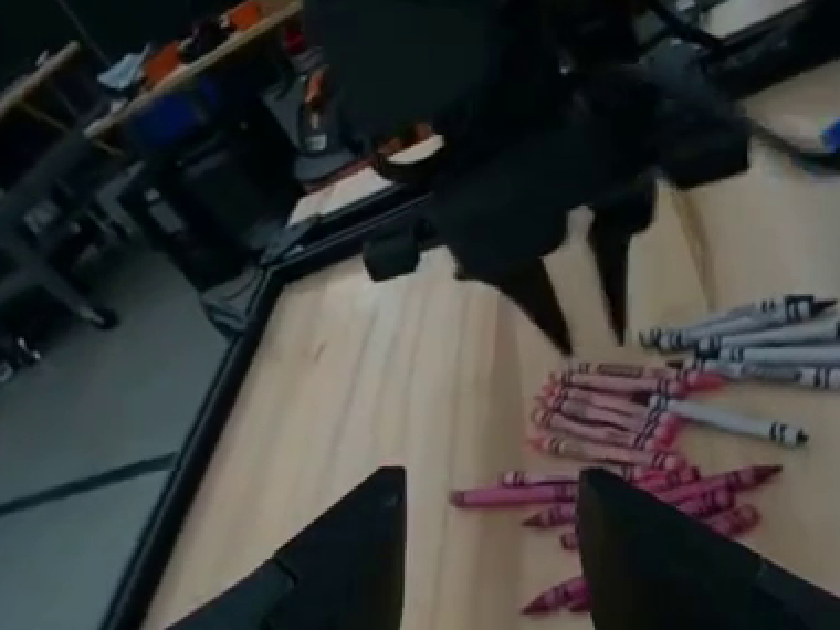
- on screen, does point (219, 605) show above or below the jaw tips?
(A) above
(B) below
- B
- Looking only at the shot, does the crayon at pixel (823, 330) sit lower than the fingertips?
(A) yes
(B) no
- B
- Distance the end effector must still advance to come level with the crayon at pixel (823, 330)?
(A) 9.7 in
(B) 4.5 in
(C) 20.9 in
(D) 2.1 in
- A
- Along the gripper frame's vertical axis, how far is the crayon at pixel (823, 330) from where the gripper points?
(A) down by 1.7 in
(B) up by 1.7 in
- A
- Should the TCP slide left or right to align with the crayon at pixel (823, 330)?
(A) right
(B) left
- A
